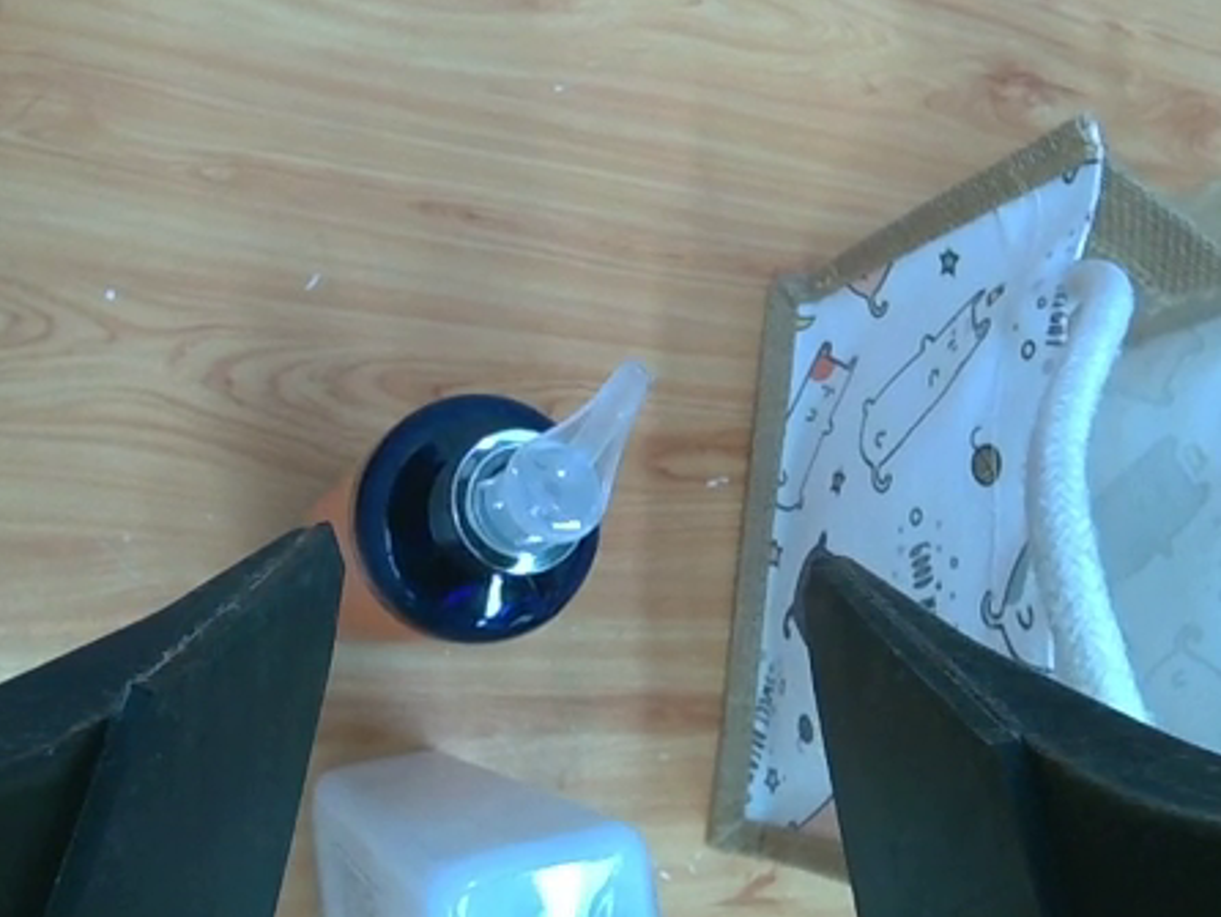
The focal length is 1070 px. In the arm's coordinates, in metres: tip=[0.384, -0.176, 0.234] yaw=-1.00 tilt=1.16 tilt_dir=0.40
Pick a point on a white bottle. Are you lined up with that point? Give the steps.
White bottle: pixel (488, 907)
Going straight down, the gripper lands at: (430, 616)
Offset right in the picture ≈ 0.007 m
Offset up in the picture ≈ -0.053 m
Picture right, in the arm's axes = (cos(yaw), sin(yaw)) = (cos(-1.00), sin(-1.00)) = (0.540, -0.841)
Picture up, in the arm's axes = (-sin(yaw), cos(yaw)) = (0.841, 0.540)
Move = offset right × picture right + offset up × picture up = 0.007 × (0.540, -0.841) + (-0.053) × (0.841, 0.540) = (-0.041, -0.035) m
Target = tip + move = (0.384, -0.176) + (-0.041, -0.035) = (0.343, -0.211) m
Length of the move = √((-0.041)² + (-0.035)²) = 0.054 m
Lined up (within 0.02 m)? 0.054 ≥ 0.02, so no
